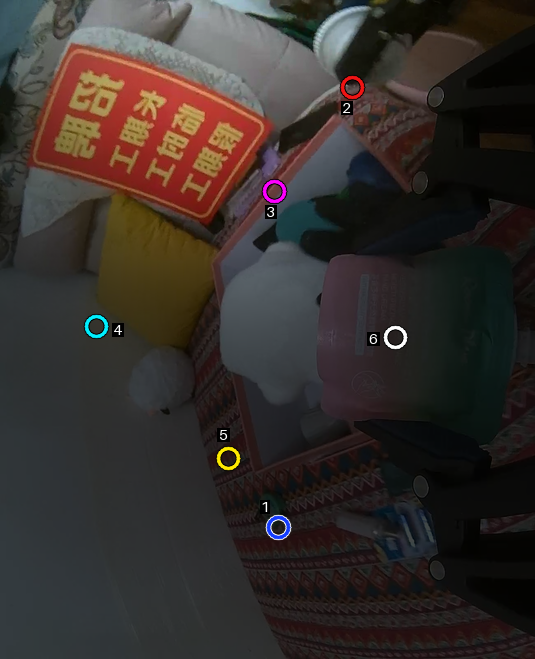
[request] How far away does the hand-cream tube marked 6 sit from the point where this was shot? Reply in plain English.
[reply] The hand-cream tube marked 6 sits about 3.3 in away.
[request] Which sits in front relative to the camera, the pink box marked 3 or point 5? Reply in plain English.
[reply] The pink box marked 3 is nearer the lens.
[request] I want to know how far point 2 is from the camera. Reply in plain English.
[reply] Looks like 19.5 in.
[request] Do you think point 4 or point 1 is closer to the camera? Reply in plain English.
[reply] Point 1, I think.
